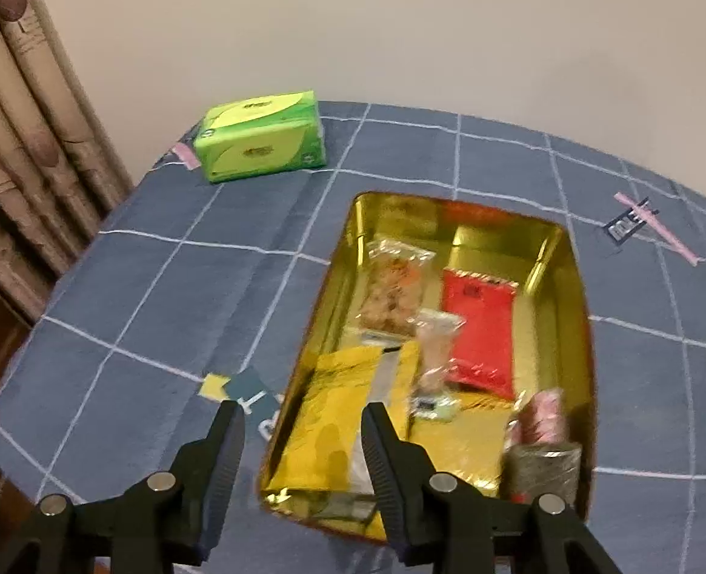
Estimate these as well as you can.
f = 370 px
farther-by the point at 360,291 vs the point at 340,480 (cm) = 11.7
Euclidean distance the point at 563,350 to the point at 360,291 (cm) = 16.2
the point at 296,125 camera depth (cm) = 34.9
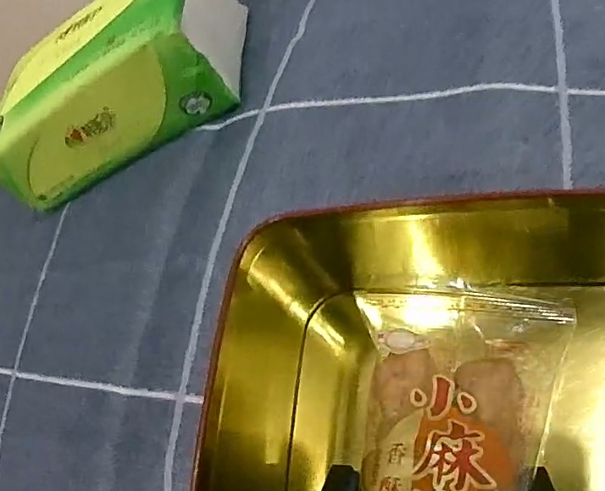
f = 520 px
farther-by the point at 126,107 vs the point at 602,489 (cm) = 12.1
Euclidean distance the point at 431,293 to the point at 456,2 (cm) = 15.3
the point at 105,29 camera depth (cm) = 21.9
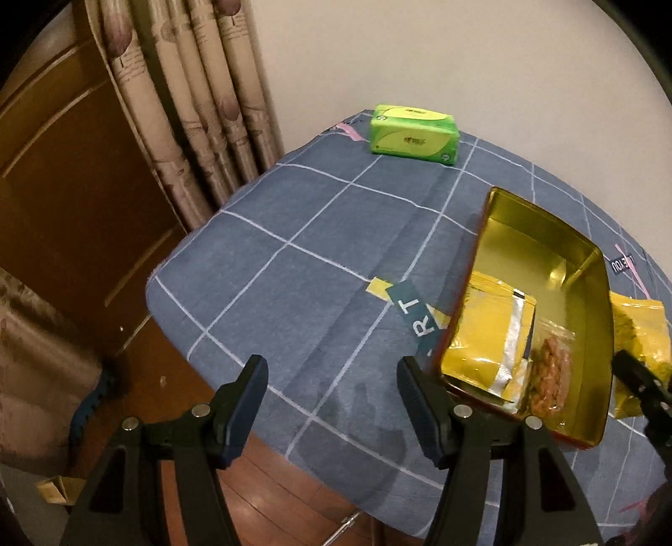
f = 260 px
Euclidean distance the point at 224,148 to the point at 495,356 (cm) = 80.3
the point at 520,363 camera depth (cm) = 16.3
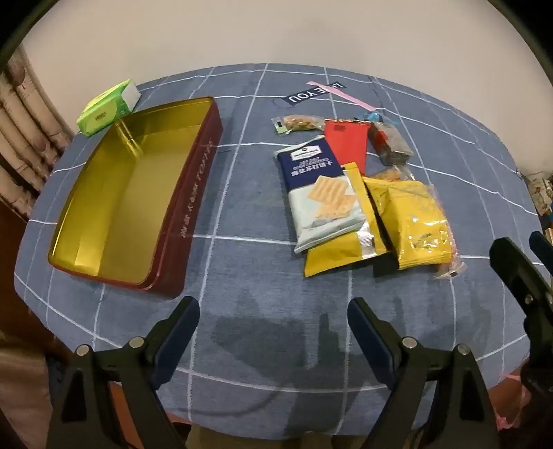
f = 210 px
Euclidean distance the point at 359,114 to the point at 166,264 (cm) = 32.3
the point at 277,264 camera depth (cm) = 18.1
